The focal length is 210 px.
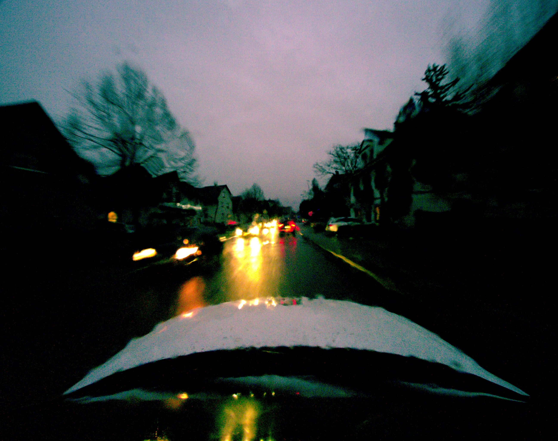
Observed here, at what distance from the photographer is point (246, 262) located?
25.6 ft

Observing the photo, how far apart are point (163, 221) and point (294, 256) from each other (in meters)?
23.2

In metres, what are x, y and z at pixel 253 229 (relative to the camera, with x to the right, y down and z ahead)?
(-3.00, 1.01, 21.35)

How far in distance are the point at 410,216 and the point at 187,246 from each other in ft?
52.2

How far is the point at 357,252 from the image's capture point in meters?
8.51

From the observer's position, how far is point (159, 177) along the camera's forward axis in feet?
40.5

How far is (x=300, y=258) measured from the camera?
835 centimetres

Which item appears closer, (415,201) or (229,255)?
(229,255)

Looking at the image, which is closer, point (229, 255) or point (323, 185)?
point (229, 255)

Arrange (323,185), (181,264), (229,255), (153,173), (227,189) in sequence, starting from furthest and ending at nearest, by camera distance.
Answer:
(227,189)
(323,185)
(153,173)
(229,255)
(181,264)

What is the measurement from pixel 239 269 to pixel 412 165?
15.8 m

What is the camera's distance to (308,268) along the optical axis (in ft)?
21.6

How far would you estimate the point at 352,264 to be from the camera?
687 cm

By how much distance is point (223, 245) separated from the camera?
981 centimetres

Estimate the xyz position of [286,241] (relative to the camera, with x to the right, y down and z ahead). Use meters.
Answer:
(0.33, 2.24, 21.08)

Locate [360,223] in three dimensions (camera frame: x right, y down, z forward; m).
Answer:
(6.69, 0.34, 18.11)

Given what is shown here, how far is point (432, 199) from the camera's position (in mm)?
16067

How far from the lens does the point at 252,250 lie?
1094 centimetres

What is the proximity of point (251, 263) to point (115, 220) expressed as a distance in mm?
27250

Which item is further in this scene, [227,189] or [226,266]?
[227,189]

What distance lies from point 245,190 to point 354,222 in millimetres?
34243

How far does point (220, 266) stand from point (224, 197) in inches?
1874

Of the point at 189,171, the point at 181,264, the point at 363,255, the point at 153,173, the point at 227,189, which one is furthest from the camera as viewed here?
the point at 227,189
